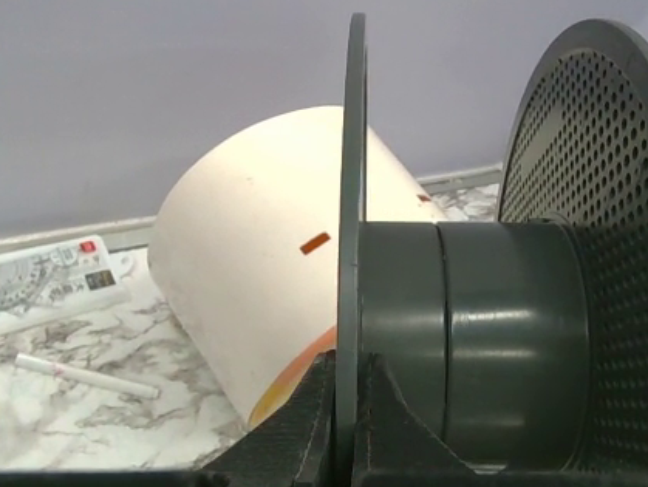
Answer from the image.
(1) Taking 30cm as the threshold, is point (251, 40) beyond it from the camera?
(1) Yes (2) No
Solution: 1
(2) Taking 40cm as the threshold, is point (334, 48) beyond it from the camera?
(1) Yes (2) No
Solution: 1
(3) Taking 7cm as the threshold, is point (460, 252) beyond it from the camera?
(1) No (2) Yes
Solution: 2
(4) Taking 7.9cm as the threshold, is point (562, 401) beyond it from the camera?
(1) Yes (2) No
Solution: 1
